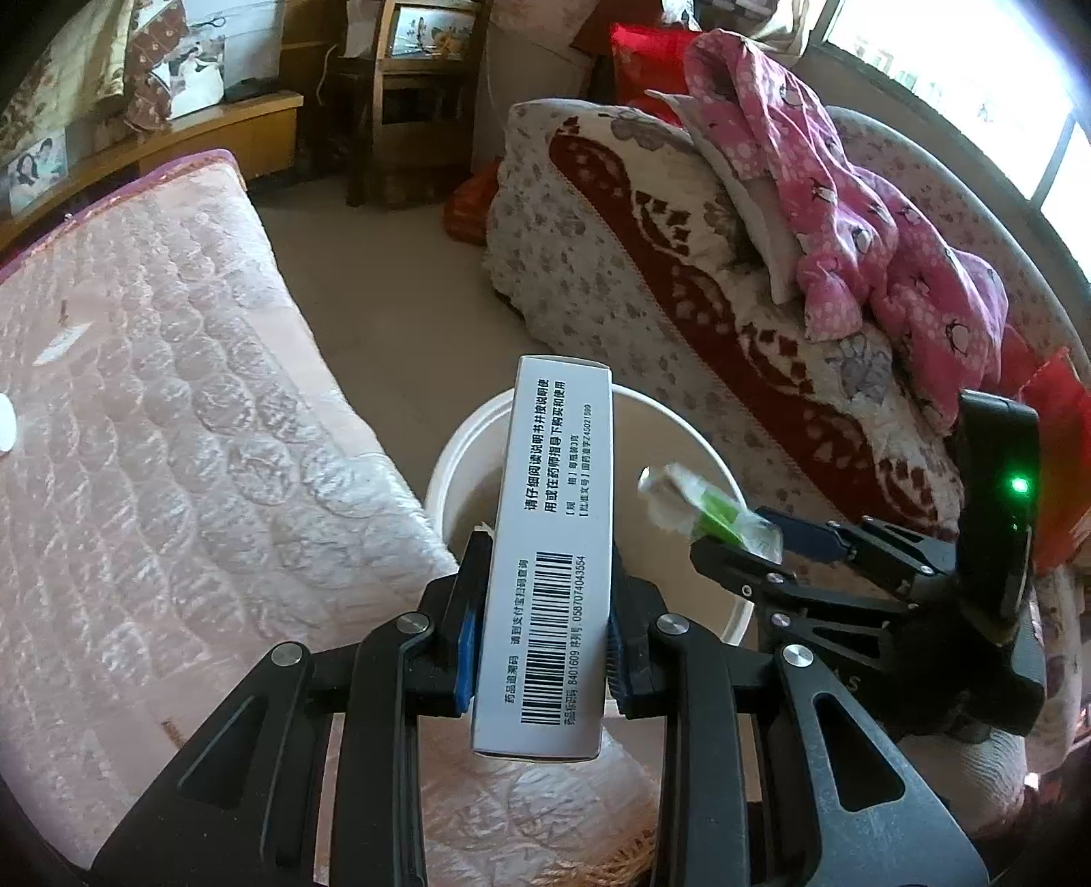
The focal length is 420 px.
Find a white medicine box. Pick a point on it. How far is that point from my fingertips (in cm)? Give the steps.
Where the fingertips would meet: pixel (537, 557), depth ~ 13.1 cm
White medicine box: pixel (556, 519), depth ~ 9.5 cm
Ahead = object depth - fingertip depth = 9.5 - 13.1 = -3.6 cm
Right of the fingertips ~ 0.4 cm
Down from the fingertips ~ -1.8 cm
Straight-line distance = sqrt(ahead**2 + right**2 + down**2) = sqrt((-3.6)**2 + 0.4**2 + (-1.8)**2) = 4.0 cm
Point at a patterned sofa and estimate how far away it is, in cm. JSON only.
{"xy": [682, 273], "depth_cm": 51.3}
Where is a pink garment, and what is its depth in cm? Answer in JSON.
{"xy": [853, 205], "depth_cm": 42.0}
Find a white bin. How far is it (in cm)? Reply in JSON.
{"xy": [464, 464], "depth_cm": 31.0}
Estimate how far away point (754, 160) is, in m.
0.42
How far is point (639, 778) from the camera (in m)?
0.13
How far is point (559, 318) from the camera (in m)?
0.80
